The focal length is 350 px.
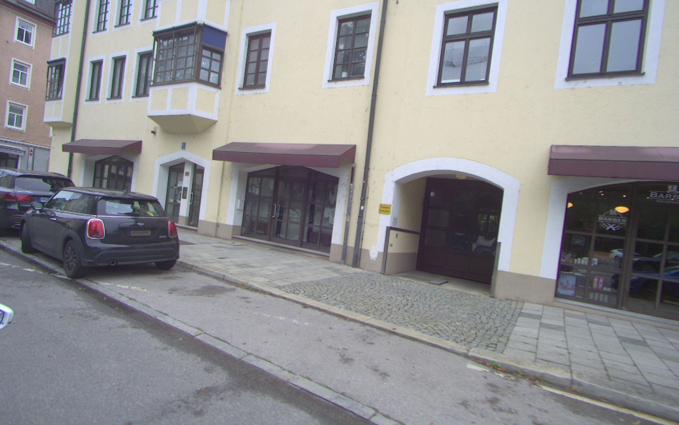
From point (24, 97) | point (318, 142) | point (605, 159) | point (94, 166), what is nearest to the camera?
point (605, 159)

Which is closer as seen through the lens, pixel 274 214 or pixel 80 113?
pixel 274 214

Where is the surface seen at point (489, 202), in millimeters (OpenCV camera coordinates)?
(7351, -931, 17279)

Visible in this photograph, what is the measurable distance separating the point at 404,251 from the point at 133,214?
23.2ft

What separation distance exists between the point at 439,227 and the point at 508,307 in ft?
23.3

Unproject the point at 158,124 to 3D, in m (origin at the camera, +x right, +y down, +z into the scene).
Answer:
(-6.96, -3.59, 13.31)

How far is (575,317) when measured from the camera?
258 inches

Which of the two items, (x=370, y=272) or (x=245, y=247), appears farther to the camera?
(x=245, y=247)

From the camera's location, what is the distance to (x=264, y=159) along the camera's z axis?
33.8 ft

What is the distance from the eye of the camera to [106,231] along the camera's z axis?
5.63 m

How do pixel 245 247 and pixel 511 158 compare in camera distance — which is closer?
pixel 511 158

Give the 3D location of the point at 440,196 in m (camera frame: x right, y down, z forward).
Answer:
(3.89, -0.95, 13.66)

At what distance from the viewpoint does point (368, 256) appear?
9445 millimetres

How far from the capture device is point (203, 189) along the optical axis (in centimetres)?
1316

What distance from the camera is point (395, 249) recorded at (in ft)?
31.8

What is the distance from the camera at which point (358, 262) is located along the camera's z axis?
946 centimetres

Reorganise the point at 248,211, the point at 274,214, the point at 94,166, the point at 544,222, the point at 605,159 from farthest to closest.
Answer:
the point at 94,166
the point at 248,211
the point at 274,214
the point at 544,222
the point at 605,159

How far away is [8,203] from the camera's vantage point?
8.08 metres

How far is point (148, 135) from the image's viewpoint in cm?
1438

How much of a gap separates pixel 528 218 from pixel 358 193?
4.21 m

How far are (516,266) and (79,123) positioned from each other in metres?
20.0

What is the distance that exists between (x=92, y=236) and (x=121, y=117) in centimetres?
1241

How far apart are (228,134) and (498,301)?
32.4ft
